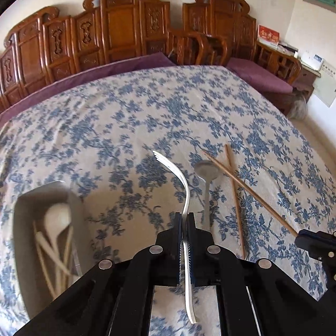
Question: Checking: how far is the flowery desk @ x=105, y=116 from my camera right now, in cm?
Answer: 36.0 cm

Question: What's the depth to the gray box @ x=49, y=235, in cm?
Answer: 18.0 cm

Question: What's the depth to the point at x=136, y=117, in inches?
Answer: 13.9 in

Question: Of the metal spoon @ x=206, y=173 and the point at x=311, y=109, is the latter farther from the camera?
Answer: yes

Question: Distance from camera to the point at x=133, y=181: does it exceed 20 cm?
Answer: yes

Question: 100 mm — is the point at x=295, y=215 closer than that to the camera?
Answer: no

